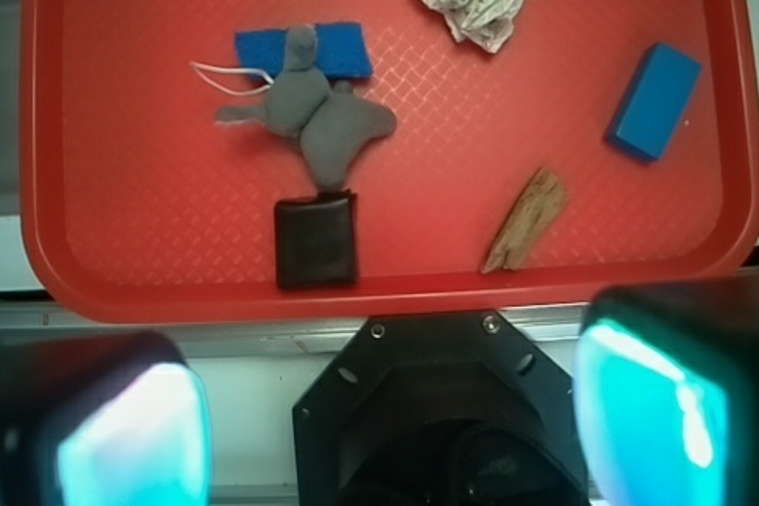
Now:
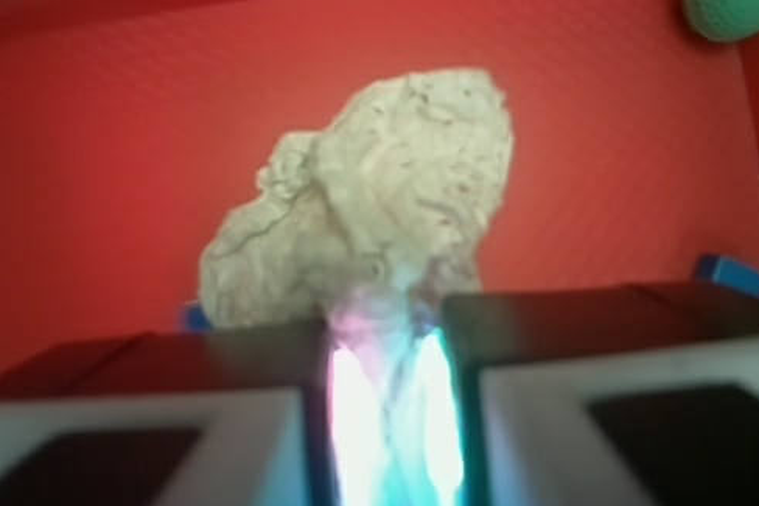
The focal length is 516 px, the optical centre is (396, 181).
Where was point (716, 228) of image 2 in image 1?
[661, 30]
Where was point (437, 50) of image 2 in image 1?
out of view
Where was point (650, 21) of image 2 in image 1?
out of view
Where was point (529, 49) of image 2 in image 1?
out of view
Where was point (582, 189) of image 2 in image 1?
out of view
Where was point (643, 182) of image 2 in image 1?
out of view
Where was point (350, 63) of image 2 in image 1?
out of view
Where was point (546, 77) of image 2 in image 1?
out of view
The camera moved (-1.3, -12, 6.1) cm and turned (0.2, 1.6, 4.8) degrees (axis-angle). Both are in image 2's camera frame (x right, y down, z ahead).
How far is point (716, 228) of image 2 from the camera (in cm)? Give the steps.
In image 1: (661, 30)
Lens distortion: too large to triangulate
Depth ≈ 23.5 cm
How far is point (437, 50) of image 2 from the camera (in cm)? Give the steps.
In image 1: out of view, so can't triangulate
Depth ≈ 23.6 cm
